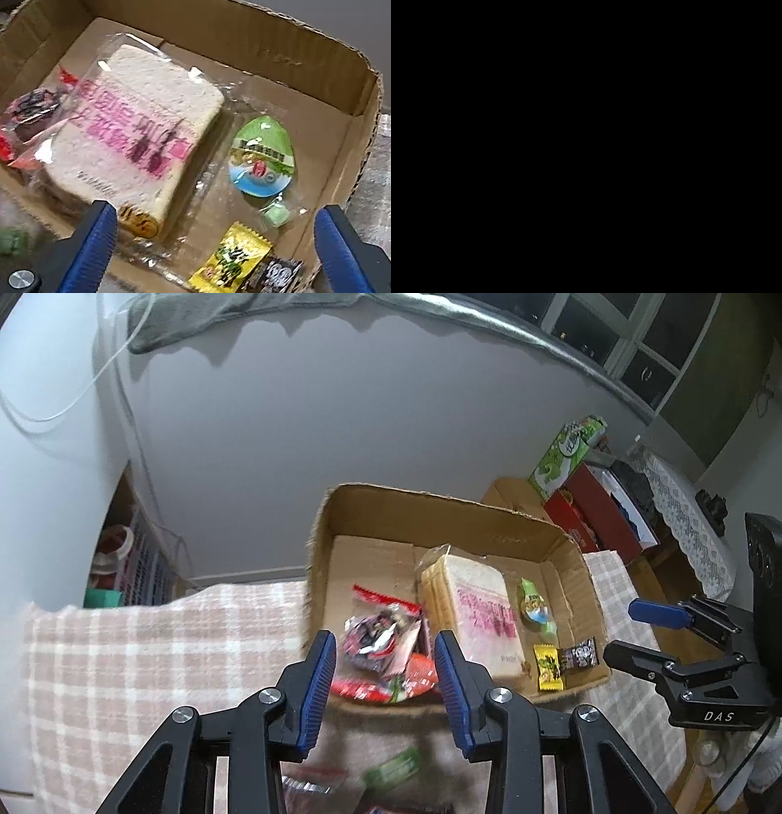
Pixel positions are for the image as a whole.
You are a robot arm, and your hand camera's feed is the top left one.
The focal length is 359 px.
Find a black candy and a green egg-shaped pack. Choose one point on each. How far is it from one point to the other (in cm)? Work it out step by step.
Black candy: at (277, 275), depth ≈ 16.7 cm
Green egg-shaped pack: at (259, 156), depth ≈ 20.7 cm
Difference in the image plane ≈ 5.8 cm
Depth difference = 20.7 - 16.7 = 4.0 cm
Straight-line distance = √(difference in the image plane² + depth difference²) = √(5.8² + 4.0²) = 7.0 cm
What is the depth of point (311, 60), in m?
0.222
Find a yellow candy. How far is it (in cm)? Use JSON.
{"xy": [232, 263], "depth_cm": 19.2}
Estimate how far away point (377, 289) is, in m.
0.071
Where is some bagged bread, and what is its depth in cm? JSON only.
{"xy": [135, 127], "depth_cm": 20.5}
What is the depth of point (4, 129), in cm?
24.0
